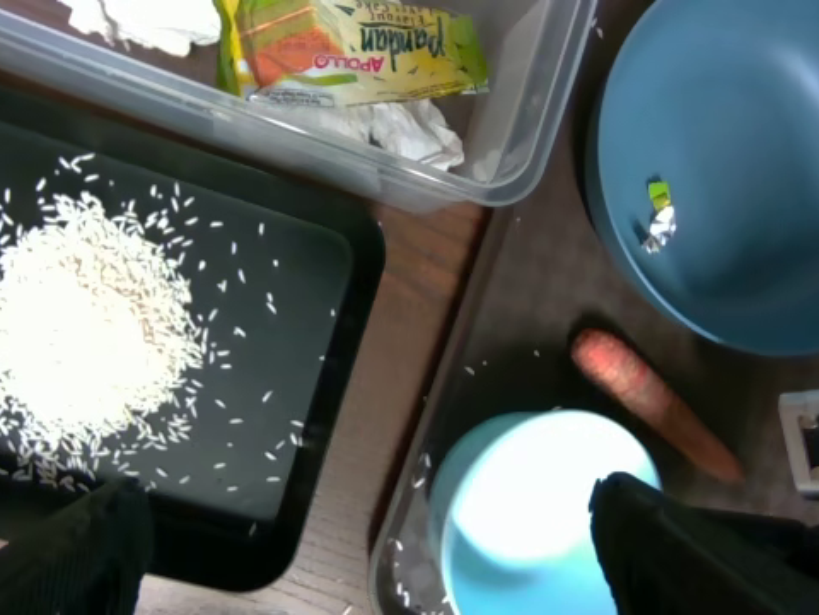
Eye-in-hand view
**Question:** Which border of the frame, left or right, lies nearest the carrot?
**Answer:** right

**Question:** Nudging the carrot sideways with fingers on its right side in the camera's view: toward the gripper or away from the gripper?
**Answer:** toward the gripper

